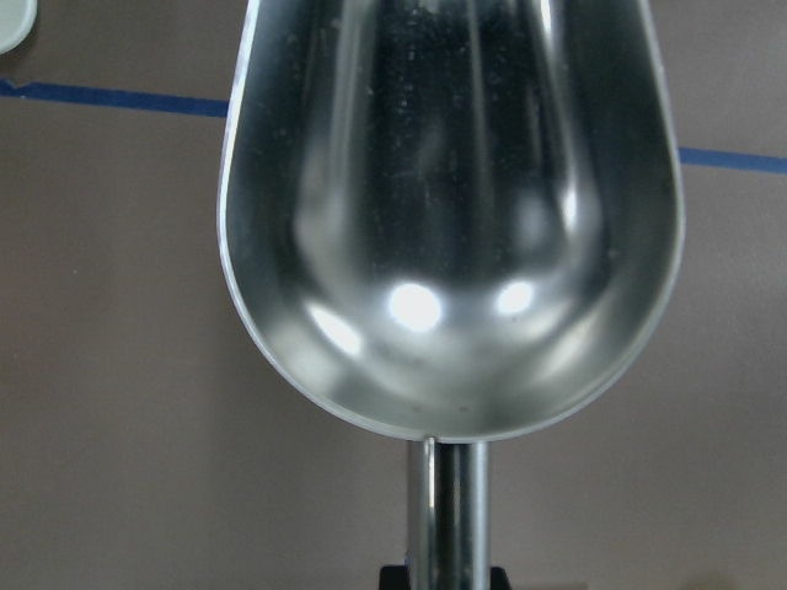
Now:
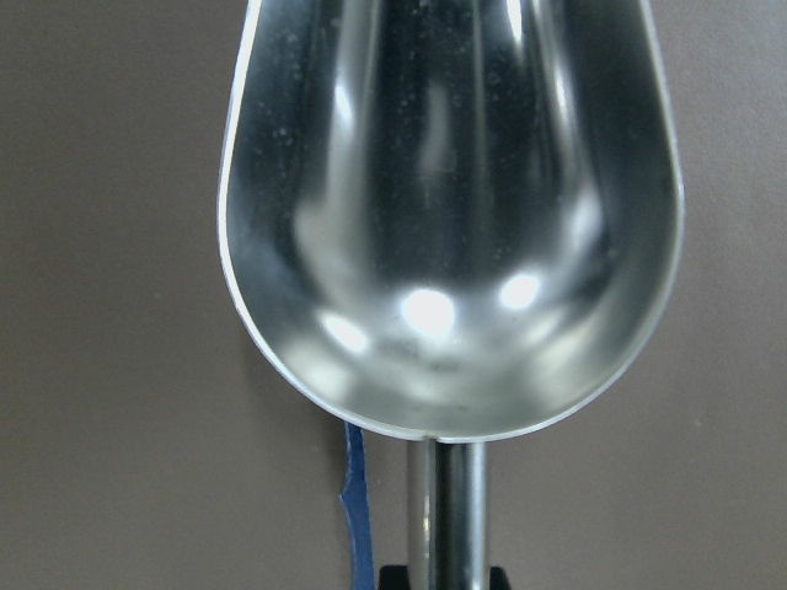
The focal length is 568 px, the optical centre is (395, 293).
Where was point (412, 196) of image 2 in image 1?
moved
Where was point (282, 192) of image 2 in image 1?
moved
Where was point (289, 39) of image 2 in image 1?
moved
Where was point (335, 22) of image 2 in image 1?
moved
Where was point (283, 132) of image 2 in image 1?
moved
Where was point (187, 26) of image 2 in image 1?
hidden
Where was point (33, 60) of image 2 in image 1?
hidden
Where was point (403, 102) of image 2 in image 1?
moved
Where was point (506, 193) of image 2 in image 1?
moved
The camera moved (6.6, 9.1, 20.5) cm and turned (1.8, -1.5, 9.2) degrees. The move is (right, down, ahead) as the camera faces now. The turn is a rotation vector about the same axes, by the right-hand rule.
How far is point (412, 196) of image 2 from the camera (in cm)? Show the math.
Same point in image 1: it moved, so can't triangulate
Depth by eye ≈ 14.8 cm
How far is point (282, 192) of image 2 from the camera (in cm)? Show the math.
Same point in image 1: it moved, so can't triangulate
Depth by eye ≈ 13.9 cm
